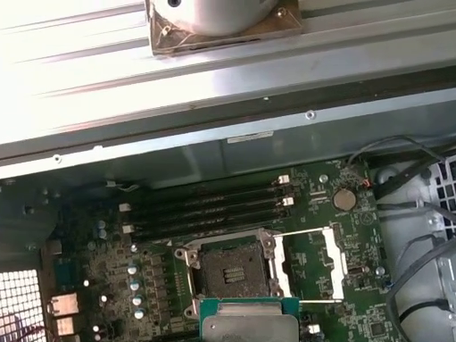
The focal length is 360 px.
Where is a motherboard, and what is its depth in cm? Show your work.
Pixel: (291, 231)
Endpoints: (52, 311), (387, 271)
Size in the image = sqrt((387 - 52)**2 + (311 - 271)**2) = 337 px
Actual size ~ 30.1 cm
Distance from the camera = focal length * actual size / size in the image = 360 * 30.1 / 337 = 32.2 cm
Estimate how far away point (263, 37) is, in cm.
36.7
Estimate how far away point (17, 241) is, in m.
0.251
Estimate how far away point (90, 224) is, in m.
0.337
